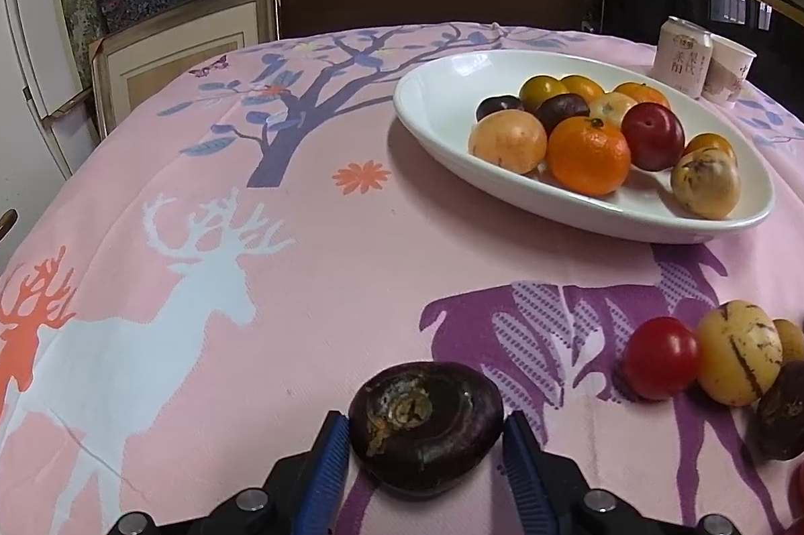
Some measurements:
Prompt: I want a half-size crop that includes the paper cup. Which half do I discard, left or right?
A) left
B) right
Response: A

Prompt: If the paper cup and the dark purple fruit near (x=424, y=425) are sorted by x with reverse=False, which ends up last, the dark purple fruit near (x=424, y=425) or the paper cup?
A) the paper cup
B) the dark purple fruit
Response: A

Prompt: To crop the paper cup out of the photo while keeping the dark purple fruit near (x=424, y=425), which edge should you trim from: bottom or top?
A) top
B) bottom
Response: A

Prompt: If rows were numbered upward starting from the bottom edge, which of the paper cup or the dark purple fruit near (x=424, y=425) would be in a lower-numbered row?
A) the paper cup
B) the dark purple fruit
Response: B

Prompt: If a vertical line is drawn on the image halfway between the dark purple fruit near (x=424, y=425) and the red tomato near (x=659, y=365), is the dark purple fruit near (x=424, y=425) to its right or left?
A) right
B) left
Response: B

